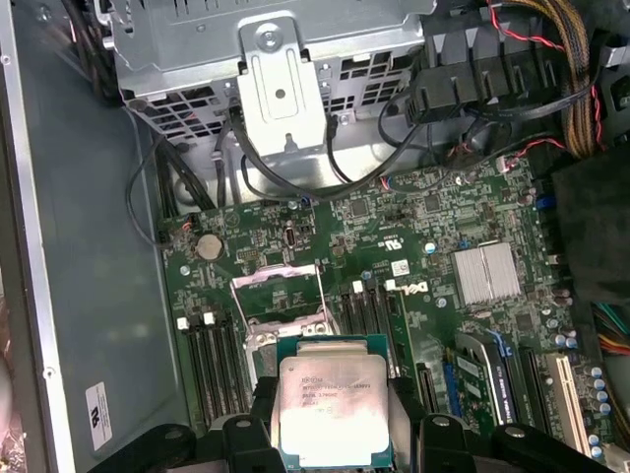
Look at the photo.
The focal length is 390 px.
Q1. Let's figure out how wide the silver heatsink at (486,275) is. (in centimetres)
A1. 4.6

